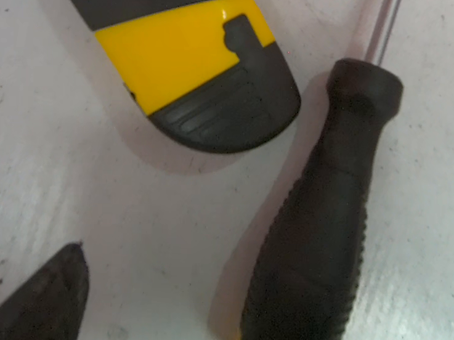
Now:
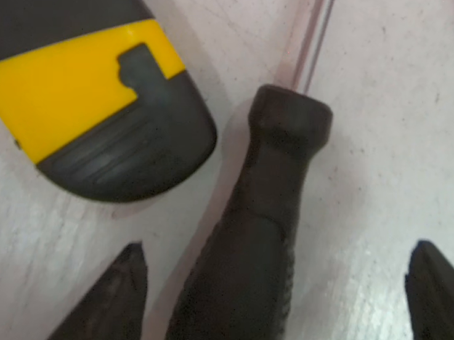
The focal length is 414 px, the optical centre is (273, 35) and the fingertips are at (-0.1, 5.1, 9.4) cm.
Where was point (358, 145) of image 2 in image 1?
[416, 121]
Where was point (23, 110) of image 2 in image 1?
[139, 67]
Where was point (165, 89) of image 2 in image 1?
[261, 55]
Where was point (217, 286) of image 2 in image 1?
[305, 230]
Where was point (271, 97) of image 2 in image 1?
[352, 68]
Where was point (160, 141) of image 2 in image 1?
[256, 101]
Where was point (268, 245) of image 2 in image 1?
[349, 198]
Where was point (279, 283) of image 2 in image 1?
[357, 232]
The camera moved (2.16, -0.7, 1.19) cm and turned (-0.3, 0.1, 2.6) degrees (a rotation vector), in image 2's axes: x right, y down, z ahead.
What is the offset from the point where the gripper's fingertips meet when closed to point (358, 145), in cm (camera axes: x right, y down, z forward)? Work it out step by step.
In image 1: (416, 121)
Lens distortion: small
Corrected for the turn = (416, 121) rotated by (0.3, -0.1, -2.6) degrees = (419, 112)
Shift in x = 419 - 358 = 61 px
Pixels from centre = 419 - 273 = 146 px
Depth = (focal length · move right - pixels from centre · move ahead) / shift = (414 · 2.16 - 146 · 1.19) / 61 = (894.24 - 173.74) / 61 = 720.5 / 61 = 11.8 cm
Right of the camera ≈ 2.4 cm
Down from the camera ≈ 2.9 cm
Offset = (right, down, depth) - fingertips = (2.4, 2.9, 11.8) - (-0.1, 5.1, 9.4) = (2.5, -2.2, 2.4) cm
Between the fingers? no
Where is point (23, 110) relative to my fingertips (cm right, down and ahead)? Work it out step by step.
In image 1: (139, 67)
Lens distortion: small
Corrected for the turn = (139, 67) rotated by (0.3, -0.1, -2.6) degrees = (140, 71)
Shift in x = 140 - 23 = 117 px
Pixels from centre = 140 - 273 = -133 px
Depth = (focal length · move right - pixels from centre · move ahead) / shift = (414 · 2.16 - (-133) · 1.19) / 117 = (894.24 - (-158.27)) / 117 = 1052.51 / 117 = 9.0 cm
Right of the camera = (x - centre x) · depth / focal length = (23 - 273) · 9.0 / 414 = -5.4 cm
Down from the camera = (y - centre y) · depth / focal length = (110 - 35) · 9.0 / 414 = 1.6 cm
Offset = (right, down, depth) - fingertips = (-5.4, 1.6, 9.0) - (-0.1, 5.1, 9.4) = (-5.3, -3.5, -0.4) cm
Between the fingers? no
